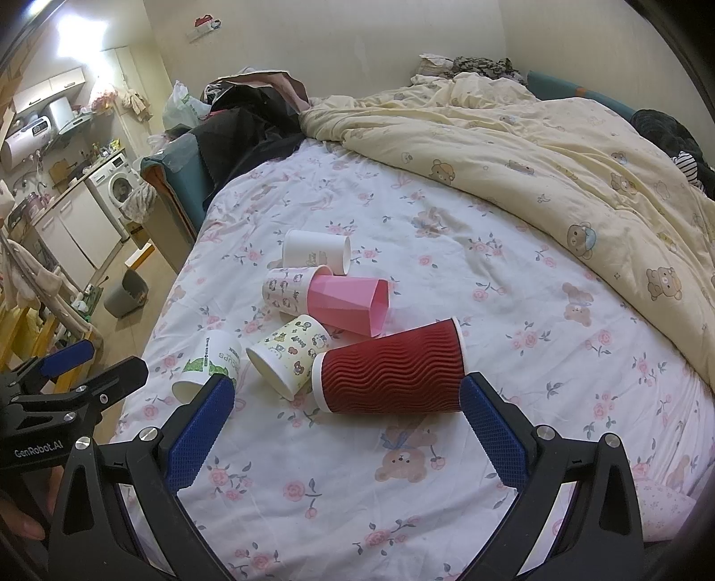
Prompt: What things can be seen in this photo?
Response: There are several paper cups on a floral sheet, a cream duvet with bears, dark clothing, a kitchen area with a washing machine, and black and blue gripper fingers.

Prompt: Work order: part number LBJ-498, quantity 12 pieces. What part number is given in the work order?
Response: LBJ-498

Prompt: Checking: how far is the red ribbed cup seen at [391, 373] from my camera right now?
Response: 8.2 in

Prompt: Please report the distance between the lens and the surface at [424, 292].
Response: 13.5 in

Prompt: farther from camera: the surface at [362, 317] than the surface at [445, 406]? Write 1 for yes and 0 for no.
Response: 1

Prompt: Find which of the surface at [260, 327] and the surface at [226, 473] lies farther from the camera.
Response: The surface at [260, 327]

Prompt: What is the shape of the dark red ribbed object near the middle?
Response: It is a cylinder that tapers slightly toward one end.

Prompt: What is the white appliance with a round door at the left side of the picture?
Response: It is a front-loading washing machine.

